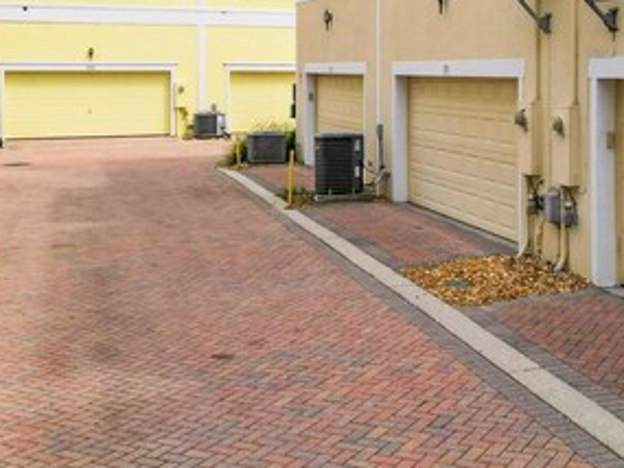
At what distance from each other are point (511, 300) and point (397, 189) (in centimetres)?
684

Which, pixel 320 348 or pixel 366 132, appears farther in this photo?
pixel 366 132

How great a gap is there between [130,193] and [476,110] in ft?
25.2

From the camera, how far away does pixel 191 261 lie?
39.5ft

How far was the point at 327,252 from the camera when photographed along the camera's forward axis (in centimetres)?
1234

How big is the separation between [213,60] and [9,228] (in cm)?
1810

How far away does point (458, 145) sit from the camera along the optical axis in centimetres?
1388

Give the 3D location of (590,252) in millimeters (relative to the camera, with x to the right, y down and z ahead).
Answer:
(2948, 210, 9854)

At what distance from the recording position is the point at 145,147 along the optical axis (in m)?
28.4

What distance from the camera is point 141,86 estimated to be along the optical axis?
31446mm

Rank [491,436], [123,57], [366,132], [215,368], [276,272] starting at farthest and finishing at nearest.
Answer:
[123,57], [366,132], [276,272], [215,368], [491,436]

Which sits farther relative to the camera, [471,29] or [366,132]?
[366,132]

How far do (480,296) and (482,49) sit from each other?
13.2 feet

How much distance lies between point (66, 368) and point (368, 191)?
9484 millimetres

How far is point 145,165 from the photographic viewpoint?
23422 millimetres

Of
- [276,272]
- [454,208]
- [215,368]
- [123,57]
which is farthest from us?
[123,57]

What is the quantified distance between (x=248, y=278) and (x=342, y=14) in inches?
362

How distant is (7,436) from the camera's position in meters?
6.64

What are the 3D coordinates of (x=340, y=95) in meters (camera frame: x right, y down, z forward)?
(0.59, -2.90, 19.73)

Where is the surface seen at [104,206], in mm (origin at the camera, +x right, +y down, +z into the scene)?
(-3434, -495, 16700)

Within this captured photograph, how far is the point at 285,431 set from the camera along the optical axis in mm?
6449

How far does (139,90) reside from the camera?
3147 centimetres

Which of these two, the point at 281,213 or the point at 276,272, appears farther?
the point at 281,213
